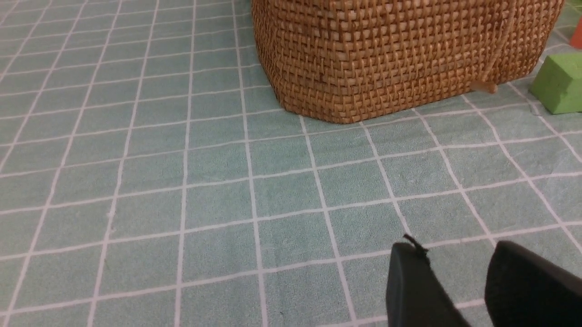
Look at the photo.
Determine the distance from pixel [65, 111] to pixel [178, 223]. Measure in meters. 0.184 m
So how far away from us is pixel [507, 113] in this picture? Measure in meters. 0.345 m
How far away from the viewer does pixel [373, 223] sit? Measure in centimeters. 27.1 cm
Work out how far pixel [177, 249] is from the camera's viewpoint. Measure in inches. 10.4 in
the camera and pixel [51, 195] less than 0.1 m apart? no
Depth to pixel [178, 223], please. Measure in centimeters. 28.0 cm
